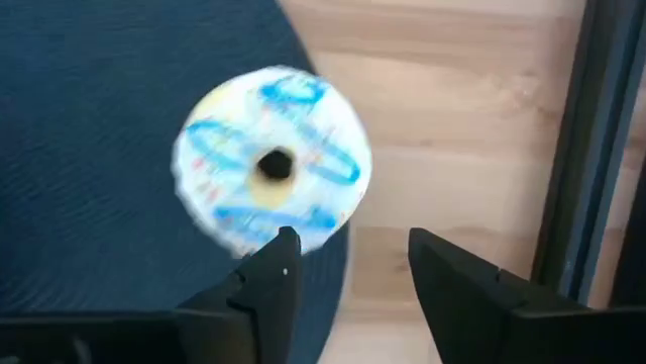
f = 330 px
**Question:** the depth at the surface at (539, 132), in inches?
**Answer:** 6.5 in

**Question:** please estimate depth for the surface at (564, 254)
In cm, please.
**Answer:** 16.8 cm

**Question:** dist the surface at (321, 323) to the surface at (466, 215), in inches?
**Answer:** 3.7 in

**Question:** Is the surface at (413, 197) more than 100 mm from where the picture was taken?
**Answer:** Yes

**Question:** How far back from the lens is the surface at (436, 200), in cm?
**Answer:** 16.7 cm

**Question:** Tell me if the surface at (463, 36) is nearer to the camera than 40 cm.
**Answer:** Yes

